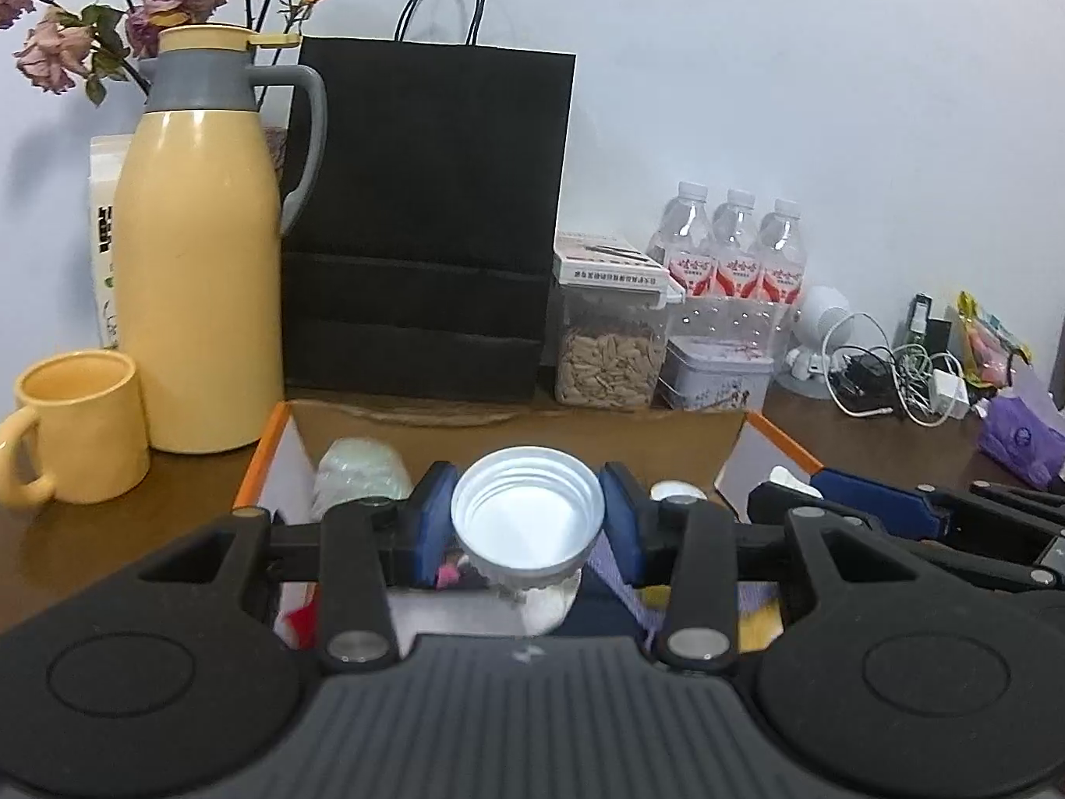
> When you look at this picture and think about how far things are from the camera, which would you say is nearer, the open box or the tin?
The closer one is the open box.
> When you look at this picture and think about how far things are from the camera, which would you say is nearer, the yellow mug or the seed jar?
The closer one is the yellow mug.
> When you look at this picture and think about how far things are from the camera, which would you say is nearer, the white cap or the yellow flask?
The closer one is the white cap.
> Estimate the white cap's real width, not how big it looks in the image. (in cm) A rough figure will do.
Something like 3 cm.
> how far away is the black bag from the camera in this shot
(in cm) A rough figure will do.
It's 50 cm away.
